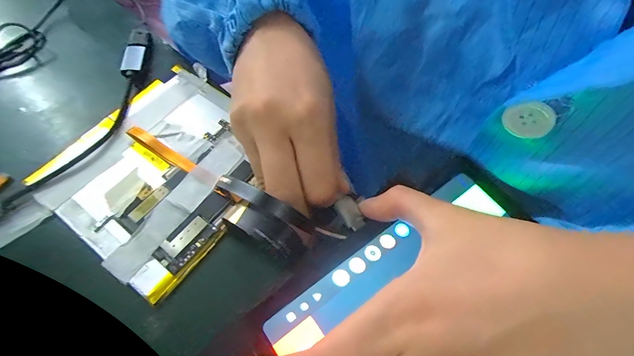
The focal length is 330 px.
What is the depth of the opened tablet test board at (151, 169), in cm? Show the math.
Endpoints: (83, 241), (228, 96)
True span: about 13.3 cm
Apparent span = sqrt((228 - 83)^2 + (241 - 96)^2) = 205 px
Distance = focal length * true span / apparent span = 330 * 13.3 / 205 = 21.4 cm
